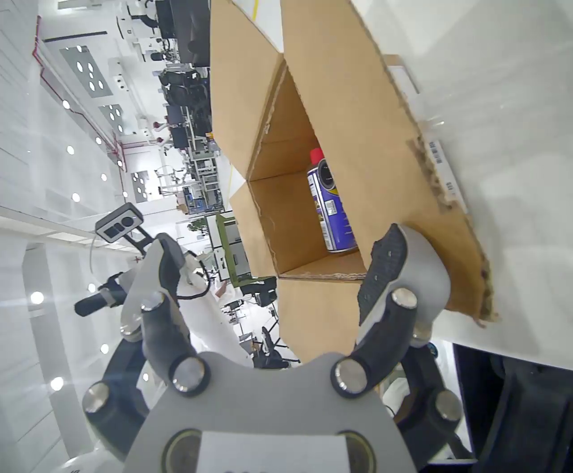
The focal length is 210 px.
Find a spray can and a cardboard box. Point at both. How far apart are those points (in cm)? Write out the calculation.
Spray can: at (337, 232), depth ≈ 38.0 cm
Cardboard box: at (277, 199), depth ≈ 49.4 cm
Offset in the image plane ≈ 12.9 cm
Depth offset = 49.4 − 38.0 = 11.4 cm
Distance = √(offset in the image plane² + depth offset²) = √(12.9² + 11.4²) = 17.2 cm
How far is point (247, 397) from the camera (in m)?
0.052
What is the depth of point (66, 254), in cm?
459.3
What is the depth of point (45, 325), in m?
3.639
